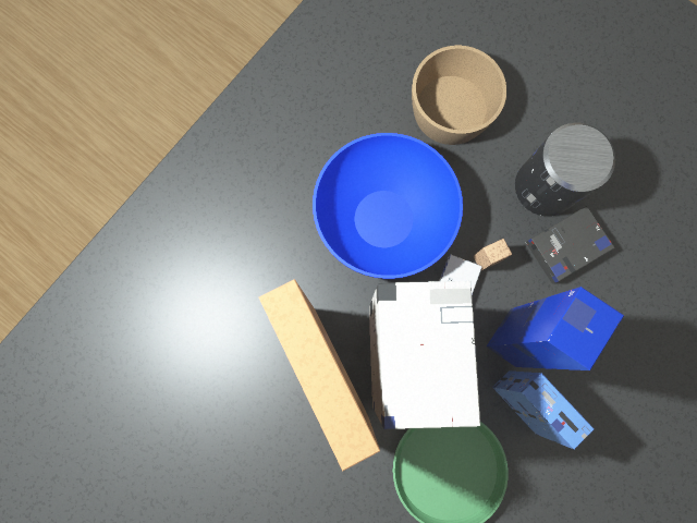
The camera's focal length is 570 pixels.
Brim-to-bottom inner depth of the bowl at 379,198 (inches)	2.6 inches
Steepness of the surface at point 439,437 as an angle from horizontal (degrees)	0 deg
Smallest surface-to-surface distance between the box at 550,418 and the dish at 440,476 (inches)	1.4 inches
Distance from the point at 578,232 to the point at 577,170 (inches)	4.0 inches
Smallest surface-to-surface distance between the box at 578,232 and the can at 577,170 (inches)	0.3 inches
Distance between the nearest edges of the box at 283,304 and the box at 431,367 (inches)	0.4 inches
